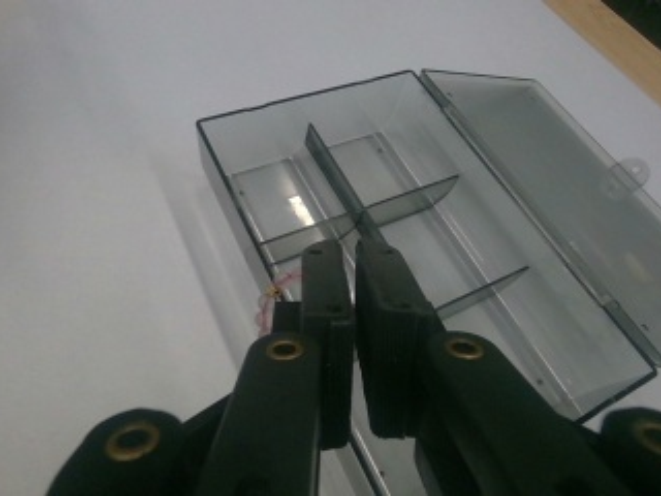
The distance between the lens and the surface at x=67, y=327 is 19 centimeters.
The estimated depth of the surface at x=294, y=114 from the camera is 23 centimeters.
Going straight from the surface at x=294, y=114 to the surface at x=360, y=50 covers 13 centimeters.
In camera coordinates, the surface at x=145, y=222 has a depth of 22 centimeters.
The scene depth at the surface at x=655, y=472 is 5 centimeters.
Between the surface at x=186, y=375 and the surface at x=360, y=50, the object deeper in the scene is the surface at x=360, y=50.
